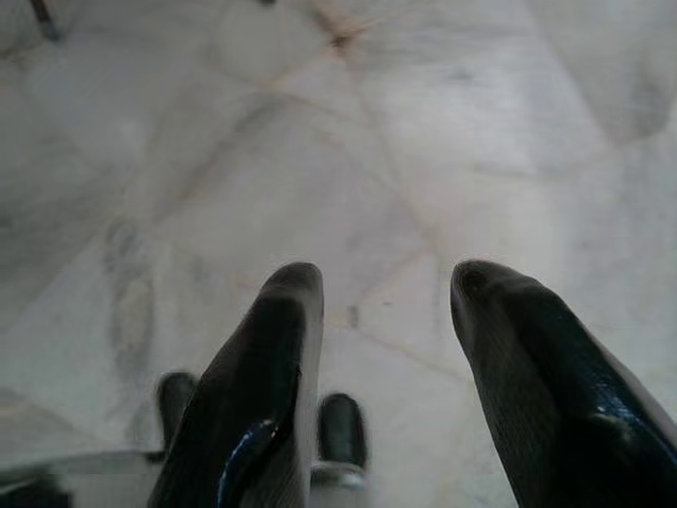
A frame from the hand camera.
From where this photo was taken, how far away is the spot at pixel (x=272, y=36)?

The spot at pixel (x=272, y=36) sits about 32.3 in away.

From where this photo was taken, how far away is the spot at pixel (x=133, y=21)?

The spot at pixel (x=133, y=21) sits about 33.5 in away.

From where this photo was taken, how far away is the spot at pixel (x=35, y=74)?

The spot at pixel (x=35, y=74) sits about 33.7 in away.

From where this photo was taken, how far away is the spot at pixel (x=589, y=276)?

The spot at pixel (x=589, y=276) sits about 25.9 in away.

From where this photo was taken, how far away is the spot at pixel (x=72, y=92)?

The spot at pixel (x=72, y=92) sits about 33.3 in away.

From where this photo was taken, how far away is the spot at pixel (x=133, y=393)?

The spot at pixel (x=133, y=393) sits about 27.3 in away.

